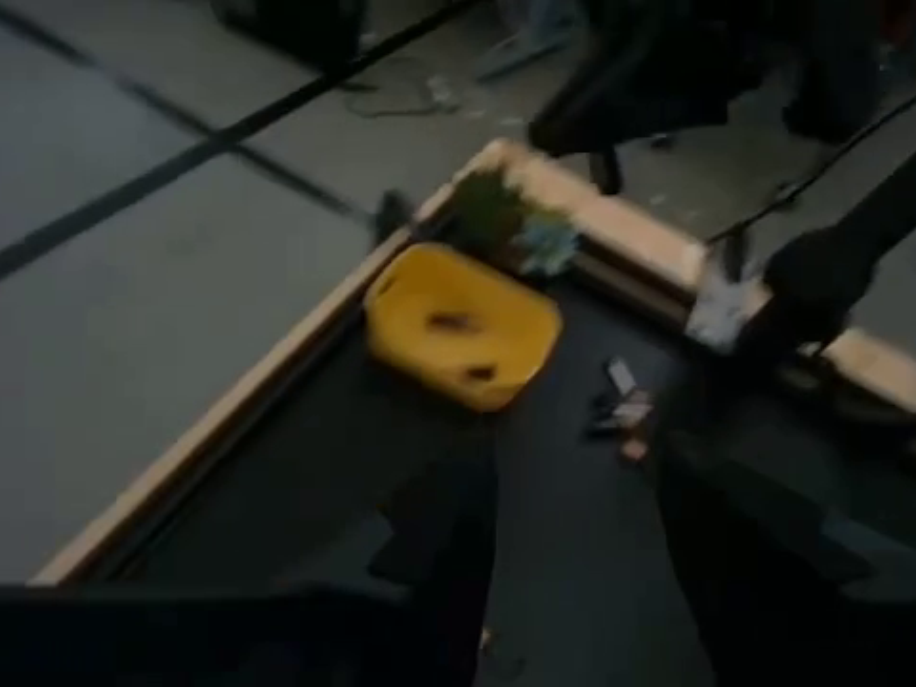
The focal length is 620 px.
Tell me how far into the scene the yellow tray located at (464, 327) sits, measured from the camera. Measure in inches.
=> 22.9in
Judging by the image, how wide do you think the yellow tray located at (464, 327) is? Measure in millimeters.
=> 160mm
